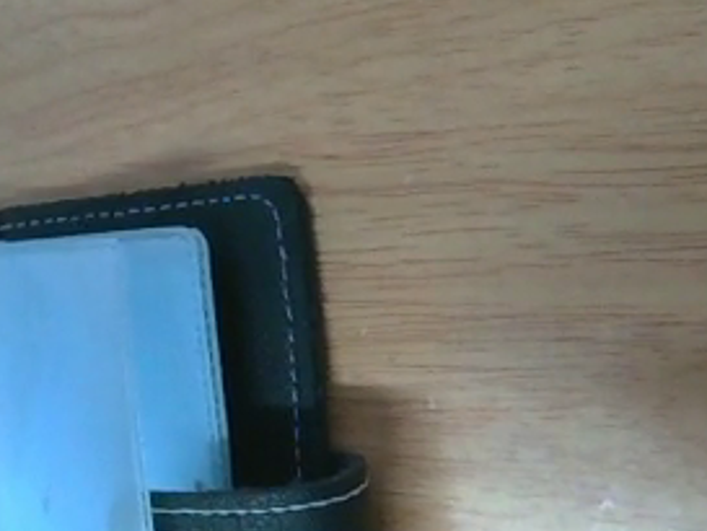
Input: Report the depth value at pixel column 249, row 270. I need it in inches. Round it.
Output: about 6 in
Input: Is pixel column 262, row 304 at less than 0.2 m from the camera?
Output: yes
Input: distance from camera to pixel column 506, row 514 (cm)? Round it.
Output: about 14 cm
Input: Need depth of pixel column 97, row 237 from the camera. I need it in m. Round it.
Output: about 0.16 m
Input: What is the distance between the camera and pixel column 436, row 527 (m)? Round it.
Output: about 0.15 m
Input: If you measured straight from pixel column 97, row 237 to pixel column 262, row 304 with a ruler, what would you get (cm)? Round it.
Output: about 3 cm
